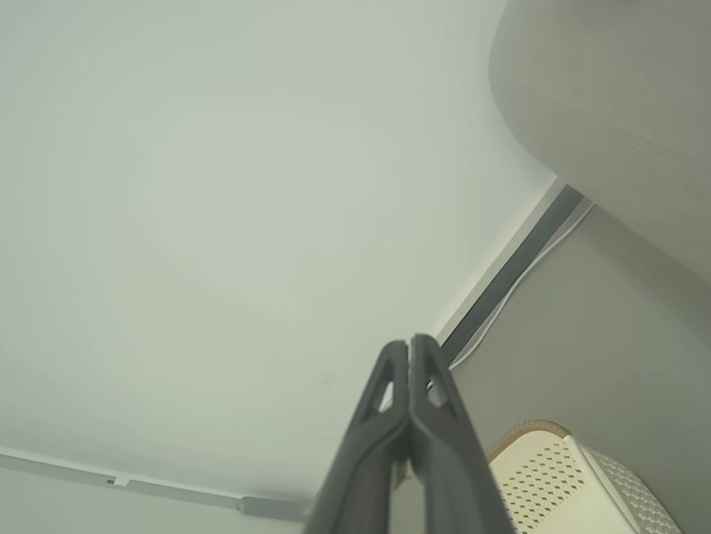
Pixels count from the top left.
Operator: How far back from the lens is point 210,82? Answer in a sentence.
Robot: I'd estimate 64.0 centimetres.
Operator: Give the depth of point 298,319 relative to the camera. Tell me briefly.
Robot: About 84.0 centimetres from the camera.
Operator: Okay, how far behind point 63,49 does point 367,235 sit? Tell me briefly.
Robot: By about 17.3 centimetres.
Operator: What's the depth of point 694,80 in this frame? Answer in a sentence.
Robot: The camera is 20.7 centimetres from point 694,80.
